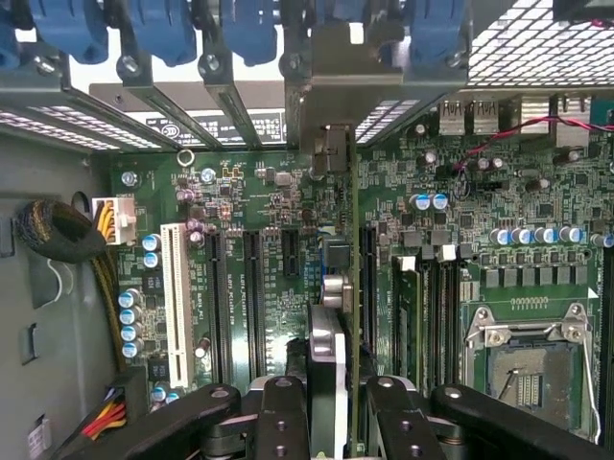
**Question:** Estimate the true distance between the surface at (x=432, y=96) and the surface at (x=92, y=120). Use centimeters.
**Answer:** 10.9 centimeters

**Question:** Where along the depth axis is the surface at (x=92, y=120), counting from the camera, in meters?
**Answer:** 0.125 meters

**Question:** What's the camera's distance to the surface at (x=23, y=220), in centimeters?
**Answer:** 13.8 centimeters

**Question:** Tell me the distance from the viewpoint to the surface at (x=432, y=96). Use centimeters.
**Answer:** 10.6 centimeters

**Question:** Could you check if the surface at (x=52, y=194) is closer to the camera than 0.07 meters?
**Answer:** no

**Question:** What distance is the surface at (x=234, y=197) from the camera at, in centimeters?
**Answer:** 20.2 centimeters

